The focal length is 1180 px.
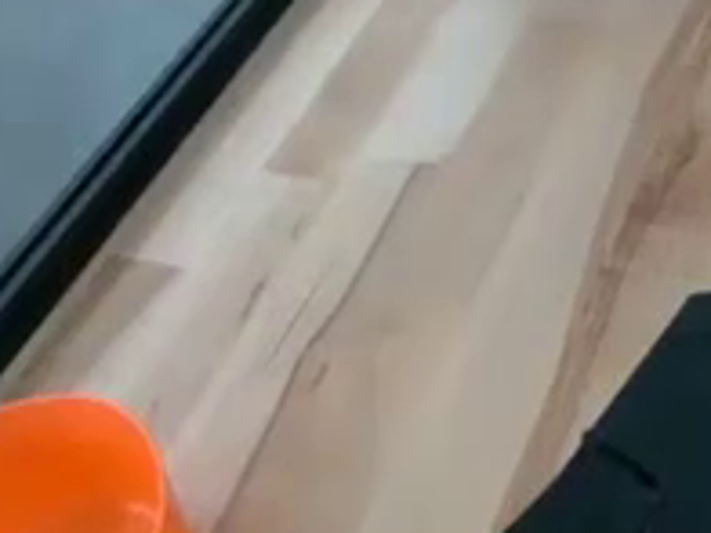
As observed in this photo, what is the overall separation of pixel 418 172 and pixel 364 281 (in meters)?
0.058

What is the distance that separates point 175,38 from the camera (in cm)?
234.3

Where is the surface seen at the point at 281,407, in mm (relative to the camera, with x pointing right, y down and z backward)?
(-24, 50, -445)

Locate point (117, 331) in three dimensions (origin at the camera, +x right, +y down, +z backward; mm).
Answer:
(-90, 24, -506)

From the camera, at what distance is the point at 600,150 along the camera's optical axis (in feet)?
1.522

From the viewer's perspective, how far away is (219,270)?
0.507m

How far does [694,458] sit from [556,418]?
325 millimetres

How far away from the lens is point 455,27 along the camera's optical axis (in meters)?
0.555

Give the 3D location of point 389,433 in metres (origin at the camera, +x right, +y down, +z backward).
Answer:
(0.013, 0.056, -0.417)

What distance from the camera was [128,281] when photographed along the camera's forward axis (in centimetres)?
52.4

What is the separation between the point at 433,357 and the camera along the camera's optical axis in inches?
16.93

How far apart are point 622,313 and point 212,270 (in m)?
0.180

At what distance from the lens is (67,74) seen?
2.394 m

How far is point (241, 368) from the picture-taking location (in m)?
0.465

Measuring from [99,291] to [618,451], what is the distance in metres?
0.466

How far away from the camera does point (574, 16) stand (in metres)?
0.527
